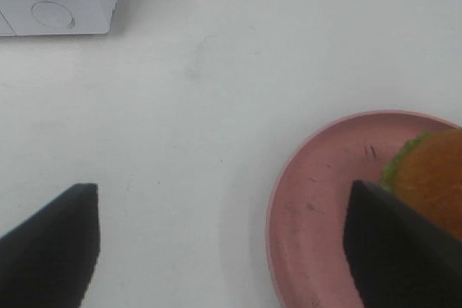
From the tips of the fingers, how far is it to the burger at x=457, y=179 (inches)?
7.8 inches in a straight line.
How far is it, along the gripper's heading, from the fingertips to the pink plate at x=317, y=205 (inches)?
Roughly 7.6 inches.
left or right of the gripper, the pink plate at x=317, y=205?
Right!
